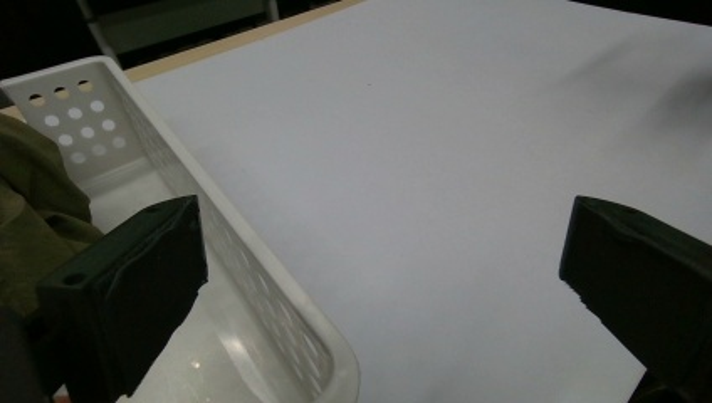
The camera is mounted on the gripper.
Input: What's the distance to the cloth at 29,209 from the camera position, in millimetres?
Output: It's about 167 mm away.
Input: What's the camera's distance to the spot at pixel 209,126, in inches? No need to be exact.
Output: Close to 13 in.
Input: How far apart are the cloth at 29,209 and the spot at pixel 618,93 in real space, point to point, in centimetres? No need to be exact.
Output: ~46 cm
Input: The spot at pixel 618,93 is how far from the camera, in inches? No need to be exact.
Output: I'd say 14 in.
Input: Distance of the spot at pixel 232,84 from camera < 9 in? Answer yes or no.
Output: No
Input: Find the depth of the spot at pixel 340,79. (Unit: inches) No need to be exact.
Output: Somewhere near 16 in.
